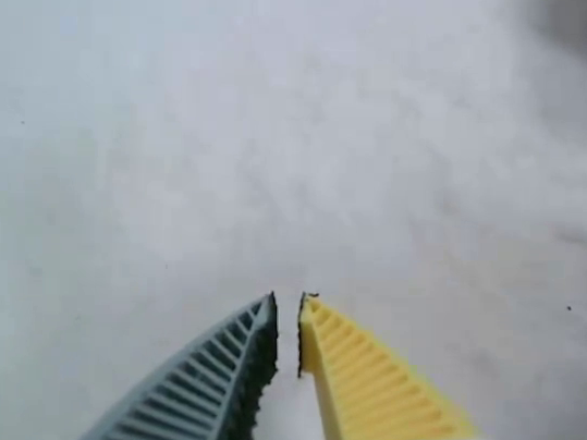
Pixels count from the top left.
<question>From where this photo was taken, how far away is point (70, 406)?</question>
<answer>6.6 inches</answer>
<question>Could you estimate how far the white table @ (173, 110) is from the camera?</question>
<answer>7.8 inches</answer>
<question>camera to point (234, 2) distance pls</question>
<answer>8.2 inches</answer>
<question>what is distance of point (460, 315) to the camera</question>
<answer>6.3 inches</answer>
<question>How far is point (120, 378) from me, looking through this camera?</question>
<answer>6.6 inches</answer>
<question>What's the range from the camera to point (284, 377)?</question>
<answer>6.3 inches</answer>
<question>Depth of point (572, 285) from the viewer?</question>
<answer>6.2 inches</answer>
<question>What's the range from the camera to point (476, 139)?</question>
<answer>6.9 inches</answer>
